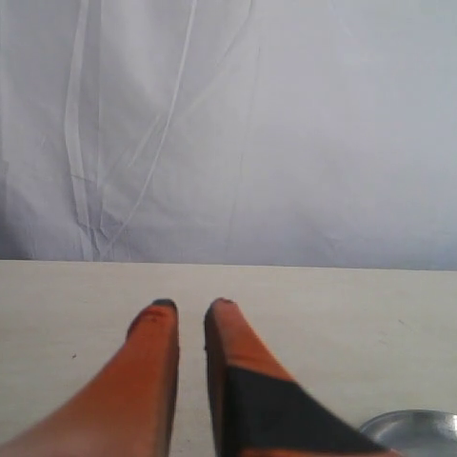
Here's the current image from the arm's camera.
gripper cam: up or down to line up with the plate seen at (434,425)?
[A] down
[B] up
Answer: A
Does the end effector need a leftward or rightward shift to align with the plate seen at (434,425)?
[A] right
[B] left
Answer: A
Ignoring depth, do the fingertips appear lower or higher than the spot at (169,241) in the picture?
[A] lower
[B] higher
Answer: A
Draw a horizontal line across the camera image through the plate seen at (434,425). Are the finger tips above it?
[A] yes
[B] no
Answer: A
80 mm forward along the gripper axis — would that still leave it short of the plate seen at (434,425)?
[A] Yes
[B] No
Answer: A
